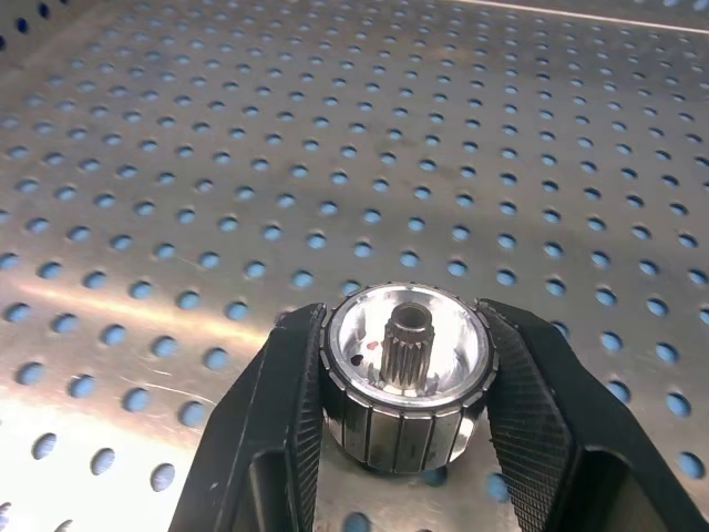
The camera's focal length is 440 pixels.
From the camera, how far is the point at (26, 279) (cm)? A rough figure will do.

Its depth is about 13 centimeters.

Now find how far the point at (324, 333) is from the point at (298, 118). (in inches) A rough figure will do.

Just about 5 inches.

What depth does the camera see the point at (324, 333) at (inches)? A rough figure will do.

I'd say 3 inches.

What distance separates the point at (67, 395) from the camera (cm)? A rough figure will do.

11 centimeters.

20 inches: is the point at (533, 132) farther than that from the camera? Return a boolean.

false

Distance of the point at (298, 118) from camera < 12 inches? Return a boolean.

true

